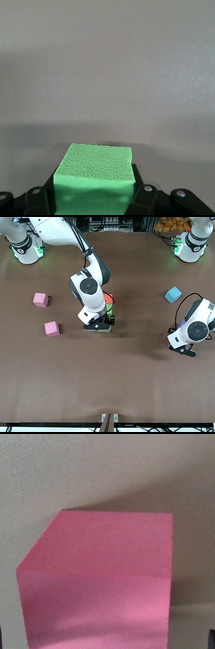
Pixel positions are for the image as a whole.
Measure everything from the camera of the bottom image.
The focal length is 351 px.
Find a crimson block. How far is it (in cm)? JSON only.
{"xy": [98, 602], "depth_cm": 13.4}
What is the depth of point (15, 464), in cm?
17.8
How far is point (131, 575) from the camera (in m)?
0.130
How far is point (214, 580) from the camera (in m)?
0.194
